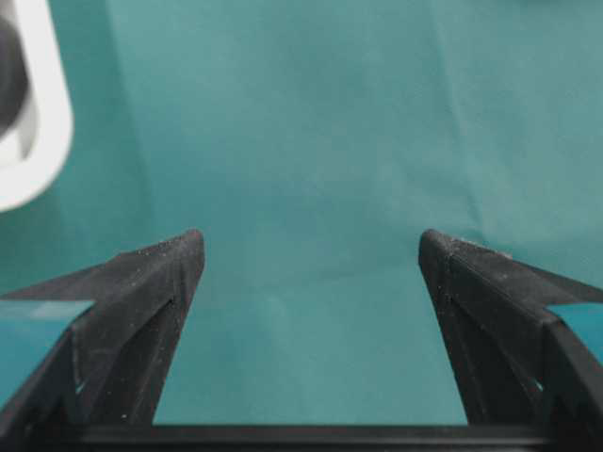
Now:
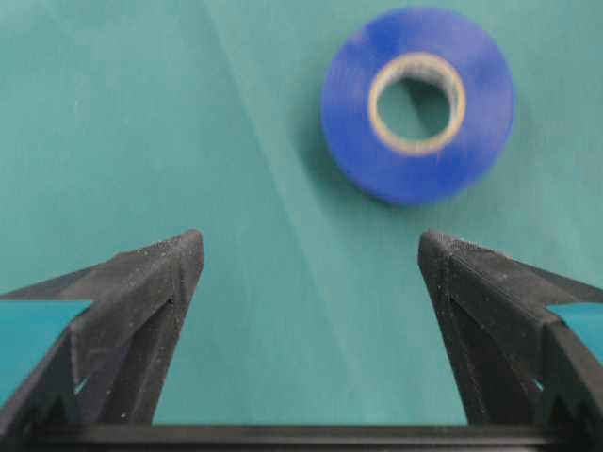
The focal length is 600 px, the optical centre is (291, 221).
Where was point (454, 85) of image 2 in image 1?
out of view
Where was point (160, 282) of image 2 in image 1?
on the gripper
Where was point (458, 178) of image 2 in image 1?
out of view
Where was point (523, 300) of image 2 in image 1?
on the gripper
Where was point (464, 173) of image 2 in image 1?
out of view
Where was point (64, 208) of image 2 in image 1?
out of view
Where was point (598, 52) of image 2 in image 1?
out of view
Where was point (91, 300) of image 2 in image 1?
on the gripper
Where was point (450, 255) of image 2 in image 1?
on the gripper
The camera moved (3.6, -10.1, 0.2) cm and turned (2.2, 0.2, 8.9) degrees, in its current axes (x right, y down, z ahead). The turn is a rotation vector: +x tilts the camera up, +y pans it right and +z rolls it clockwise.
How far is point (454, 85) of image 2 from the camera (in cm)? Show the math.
In image 1: out of view, so can't triangulate
Estimated depth: about 23.4 cm
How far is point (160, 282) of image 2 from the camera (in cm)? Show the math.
In image 1: it moves with the camera, so can't triangulate
Estimated depth: about 13.3 cm
